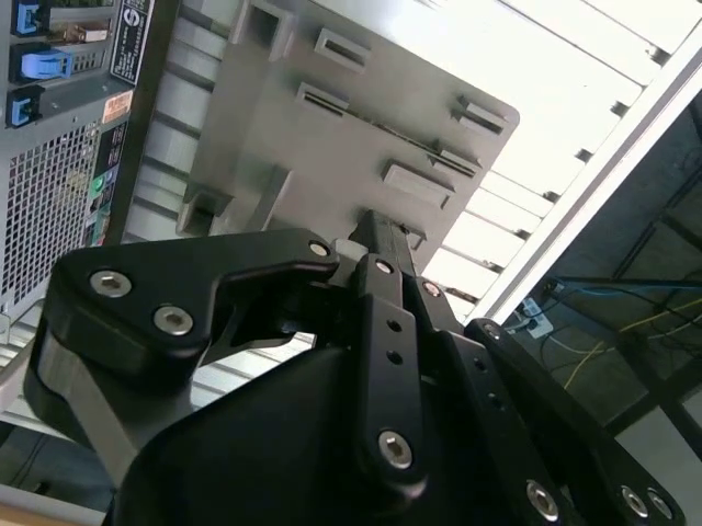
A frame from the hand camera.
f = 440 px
How far is the point at <331, 44> from where the picture was taken? [cm] Return JSON.
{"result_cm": 28.8}
How far does the point at <218, 197> lie from the point of view of this shot? [cm] Return JSON.
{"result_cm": 35.6}
At what distance from the camera does the point at <568, 438> appear? [cm] Return JSON.
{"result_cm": 9.5}
Which is nearer to the camera, would you say: the point at <439, 328> or the point at <644, 77>? Return JSON.
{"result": "point at <439, 328>"}
From where this photo was taken, how far away is the point at <615, 403>? [cm] Return JSON.
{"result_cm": 161.0}
The point at <568, 438> and the point at <644, 77>: distance? [cm] Return JSON.
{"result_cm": 32.3}
